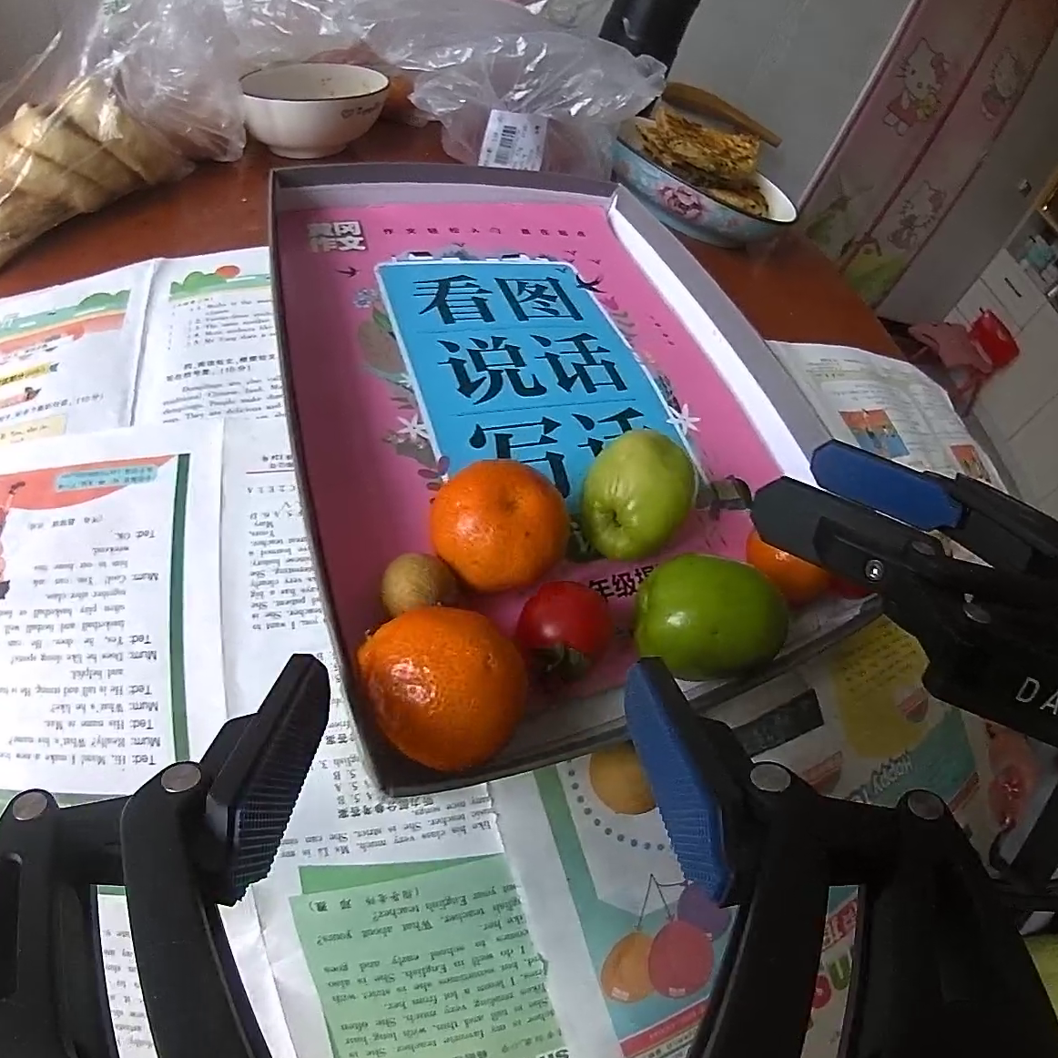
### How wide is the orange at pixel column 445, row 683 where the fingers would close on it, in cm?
3.8 cm

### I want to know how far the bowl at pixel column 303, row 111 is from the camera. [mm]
283 mm

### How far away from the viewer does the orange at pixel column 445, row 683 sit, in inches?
4.9 in

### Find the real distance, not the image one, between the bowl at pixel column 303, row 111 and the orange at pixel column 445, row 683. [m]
0.360 m

